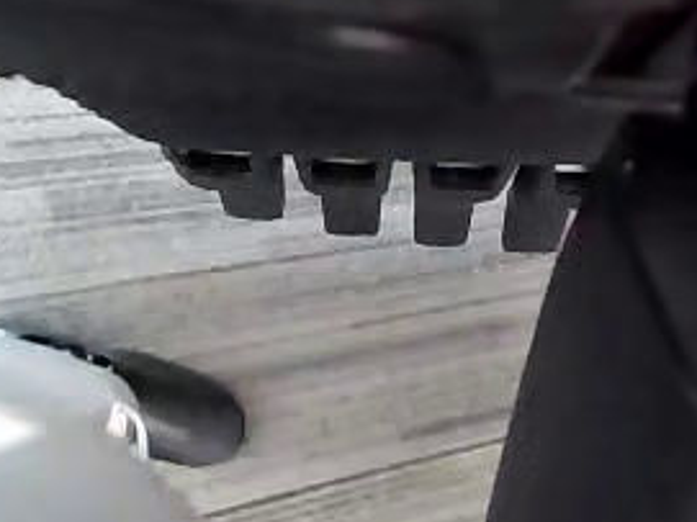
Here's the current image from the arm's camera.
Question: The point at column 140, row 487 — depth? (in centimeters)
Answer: 14 cm

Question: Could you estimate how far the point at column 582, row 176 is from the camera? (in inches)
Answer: 4 in

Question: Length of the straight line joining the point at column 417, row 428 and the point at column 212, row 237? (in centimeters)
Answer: 23 cm

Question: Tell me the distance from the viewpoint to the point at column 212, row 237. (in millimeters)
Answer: 616 mm

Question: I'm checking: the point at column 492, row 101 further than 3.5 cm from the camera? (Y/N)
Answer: Y

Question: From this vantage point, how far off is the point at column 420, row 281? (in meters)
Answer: 0.65 m

